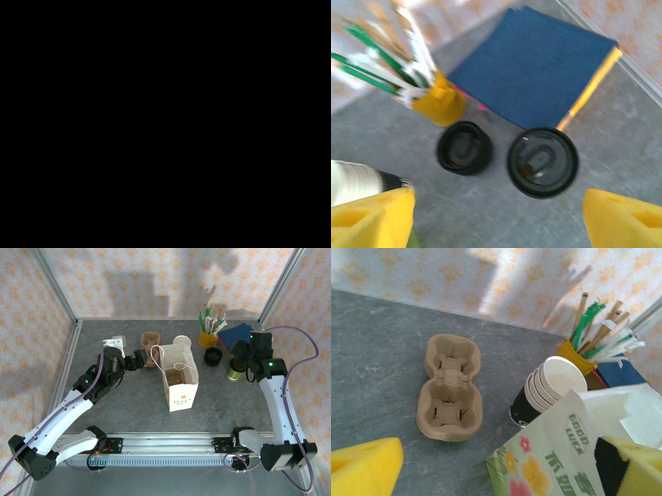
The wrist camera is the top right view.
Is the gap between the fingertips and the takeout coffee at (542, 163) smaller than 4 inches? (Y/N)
N
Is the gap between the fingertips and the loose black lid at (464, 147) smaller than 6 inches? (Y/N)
N
